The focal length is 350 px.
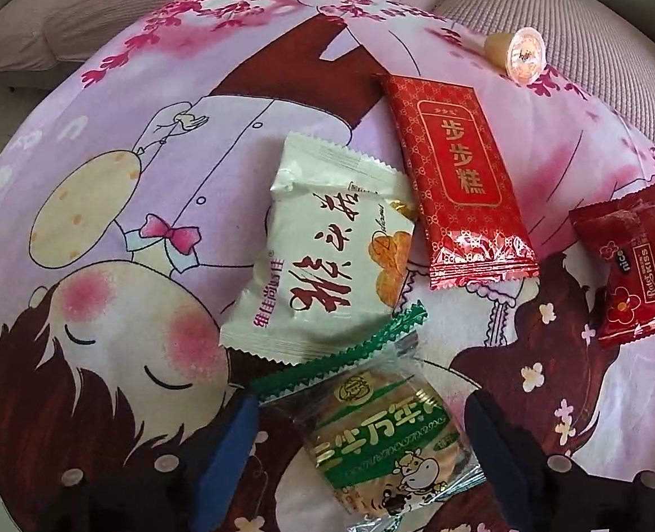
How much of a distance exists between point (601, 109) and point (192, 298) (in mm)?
323

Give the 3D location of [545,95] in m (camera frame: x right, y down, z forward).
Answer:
(0.155, -0.132, 0.197)

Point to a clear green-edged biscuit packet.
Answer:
(389,448)

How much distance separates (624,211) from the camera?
119 mm

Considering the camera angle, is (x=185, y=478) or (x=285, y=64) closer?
(x=185, y=478)

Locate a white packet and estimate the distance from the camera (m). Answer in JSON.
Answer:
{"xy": [327, 254], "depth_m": 0.118}

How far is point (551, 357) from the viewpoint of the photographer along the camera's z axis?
0.126 m

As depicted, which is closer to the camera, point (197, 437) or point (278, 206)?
point (197, 437)

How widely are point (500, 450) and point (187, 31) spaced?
285 mm

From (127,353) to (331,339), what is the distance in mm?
81

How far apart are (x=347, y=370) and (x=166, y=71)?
0.194m

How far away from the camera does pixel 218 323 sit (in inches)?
4.92

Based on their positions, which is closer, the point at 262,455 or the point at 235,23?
the point at 262,455

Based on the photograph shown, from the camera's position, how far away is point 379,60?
0.589ft

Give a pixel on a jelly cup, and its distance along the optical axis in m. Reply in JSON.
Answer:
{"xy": [521, 55], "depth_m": 0.183}

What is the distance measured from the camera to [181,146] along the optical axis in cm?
14.4

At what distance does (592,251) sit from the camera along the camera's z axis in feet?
0.472

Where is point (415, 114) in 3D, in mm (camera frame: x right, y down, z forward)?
(40, -72, 148)

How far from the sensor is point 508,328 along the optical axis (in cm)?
13.0

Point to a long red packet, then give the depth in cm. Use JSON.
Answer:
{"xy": [459, 177], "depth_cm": 14.1}

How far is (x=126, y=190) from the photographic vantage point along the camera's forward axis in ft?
0.443
